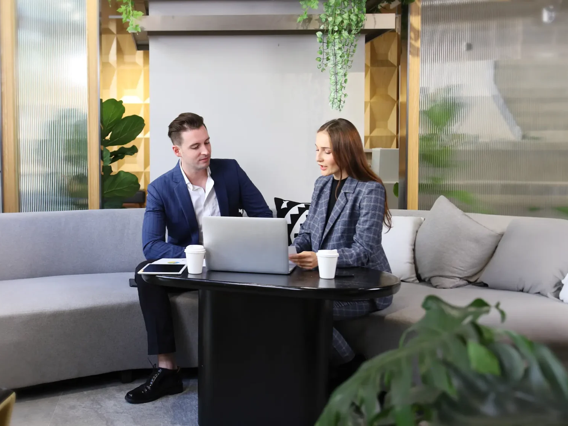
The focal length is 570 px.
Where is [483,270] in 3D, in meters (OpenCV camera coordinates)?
(0.98, 0.28, 2.84)

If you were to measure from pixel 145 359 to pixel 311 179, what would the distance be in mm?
1518

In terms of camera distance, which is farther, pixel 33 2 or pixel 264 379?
pixel 33 2

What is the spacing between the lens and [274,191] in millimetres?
3580

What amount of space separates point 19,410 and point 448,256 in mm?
2046

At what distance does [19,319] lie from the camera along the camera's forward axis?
2.35m

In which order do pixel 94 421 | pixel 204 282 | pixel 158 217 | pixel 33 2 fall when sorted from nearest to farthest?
pixel 204 282, pixel 94 421, pixel 158 217, pixel 33 2

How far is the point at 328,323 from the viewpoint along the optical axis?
206cm

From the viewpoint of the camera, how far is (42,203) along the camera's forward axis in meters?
3.34

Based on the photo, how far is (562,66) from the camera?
7.88 ft

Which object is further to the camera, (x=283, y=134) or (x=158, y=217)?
(x=283, y=134)

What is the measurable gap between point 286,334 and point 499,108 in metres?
1.87

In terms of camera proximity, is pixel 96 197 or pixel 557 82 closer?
pixel 557 82

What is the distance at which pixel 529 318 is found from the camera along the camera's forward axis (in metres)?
2.25

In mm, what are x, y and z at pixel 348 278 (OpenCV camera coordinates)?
(220, 224, 1972)

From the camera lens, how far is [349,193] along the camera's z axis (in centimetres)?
235

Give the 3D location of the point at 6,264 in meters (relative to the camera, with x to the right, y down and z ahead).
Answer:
(-1.42, 0.26, 2.87)

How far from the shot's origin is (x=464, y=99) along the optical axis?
327 cm

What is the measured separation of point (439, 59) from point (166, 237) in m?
1.86

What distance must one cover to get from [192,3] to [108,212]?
1376mm

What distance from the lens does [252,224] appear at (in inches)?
75.3

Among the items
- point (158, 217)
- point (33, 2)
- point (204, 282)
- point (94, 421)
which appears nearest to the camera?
point (204, 282)

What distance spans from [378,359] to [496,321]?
153 cm
